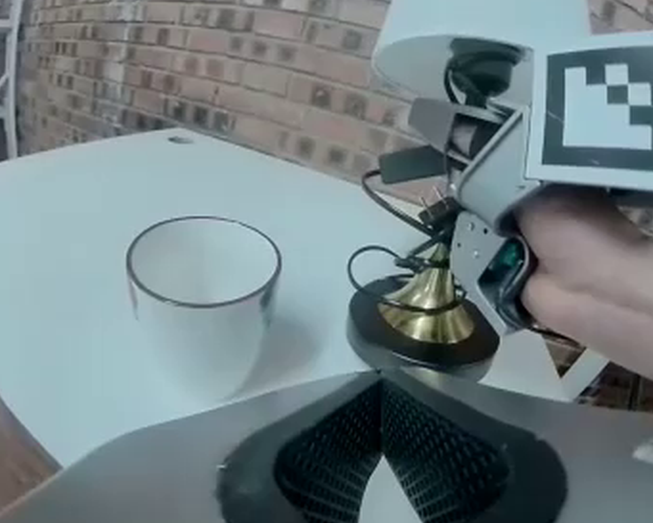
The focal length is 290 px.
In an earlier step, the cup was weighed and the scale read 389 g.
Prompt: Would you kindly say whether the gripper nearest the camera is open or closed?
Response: Closed, with its fingertips meeting

Prompt: depth from camera for the cup seen at (x=203, y=286)
Use m. Answer in JSON.
Response: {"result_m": 0.184}

Prompt: Please tell me the depth of pixel (x=305, y=246) as seen from the camera. Use m. Answer in JSON.
Response: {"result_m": 0.355}

Prompt: Identify whichever of pixel (x=234, y=196) and pixel (x=414, y=217) lies farther from the camera. Answer in JSON.
Response: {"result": "pixel (x=414, y=217)"}

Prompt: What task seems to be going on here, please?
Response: Handling a lamp and its cord

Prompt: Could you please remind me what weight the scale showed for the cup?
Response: 389 g

Prompt: Is pixel (x=198, y=368) nearer to the camera than pixel (x=498, y=361), or the other way round? Answer in JSON.
Response: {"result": "pixel (x=198, y=368)"}

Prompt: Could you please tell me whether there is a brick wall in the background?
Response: Yes, there is.

